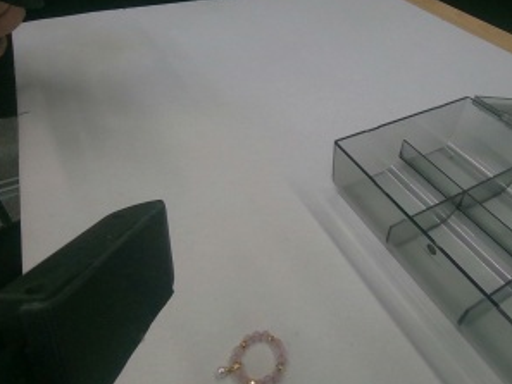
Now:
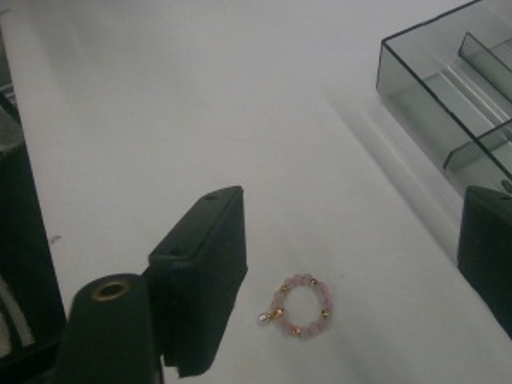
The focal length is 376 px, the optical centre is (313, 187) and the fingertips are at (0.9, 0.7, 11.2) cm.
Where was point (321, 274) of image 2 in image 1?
[278, 331]
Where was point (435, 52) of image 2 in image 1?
[380, 154]
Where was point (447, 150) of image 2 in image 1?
[387, 226]
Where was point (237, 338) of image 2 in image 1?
out of view
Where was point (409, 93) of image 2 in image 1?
[360, 185]
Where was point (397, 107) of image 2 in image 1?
[350, 196]
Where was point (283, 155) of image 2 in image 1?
[250, 231]
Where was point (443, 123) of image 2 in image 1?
[385, 205]
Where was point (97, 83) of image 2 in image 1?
[95, 169]
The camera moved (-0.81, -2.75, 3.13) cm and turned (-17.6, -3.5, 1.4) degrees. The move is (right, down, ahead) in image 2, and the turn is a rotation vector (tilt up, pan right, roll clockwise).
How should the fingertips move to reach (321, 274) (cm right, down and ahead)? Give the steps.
Same point in image 1: (278, 331)
Lens distortion: small
Without the rotation = (278, 331) rotated by (17.6, 3.5, -1.4) degrees = (305, 209)
Disparity in y = 209 - 274 = -65 px
Pixels from centre = 209 - 187 = 22 px
Depth = (focal length × move down - pixels from centre × move ahead) / disparity = (376 × (-2.75) - 22 × 3.13) / (-65) = (-1034 - 68.86) / (-65) = -1102.86 / (-65) = 17.0 cm
Right of the camera = (x - centre x) × depth / focal length = (321 - 313) × 17.0 / 376 = 0.4 cm
Down from the camera = (y - centre y) × depth / focal length = (274 - 187) × 17.0 / 376 = 3.9 cm
Offset = (right, down, depth) - fingertips = (0.4, 3.9, 17.0) - (0.9, 0.7, 11.2) = (-0.5, 3.2, 5.8) cm
Would closing now pinch that exact spot? no
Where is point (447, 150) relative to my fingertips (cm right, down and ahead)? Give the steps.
Same point in image 1: (387, 226)
Lens distortion: small
Without the rotation = (387, 226) rotated by (17.6, 3.5, -1.4) degrees = (412, 107)
Disparity in y = 107 - 150 = -43 px
Pixels from centre = 107 - 187 = -80 px
Depth = (focal length × move down - pixels from centre × move ahead) / disparity = (376 × (-2.75) - (-80) × 3.13) / (-43) = (-1034 - (-250.4)) / (-43) = -783.6 / (-43) = 18.2 cm
Right of the camera = (x - centre x) × depth / focal length = (447 - 313) × 18.2 / 376 = 6.5 cm
Down from the camera = (y - centre y) × depth / focal length = (150 - 187) × 18.2 / 376 = -1.8 cm
Offset = (right, down, depth) - fingertips = (6.5, -1.8, 18.2) - (0.9, 0.7, 11.2) = (5.6, -2.5, 7.0) cm
Would closing now pinch that exact spot? no
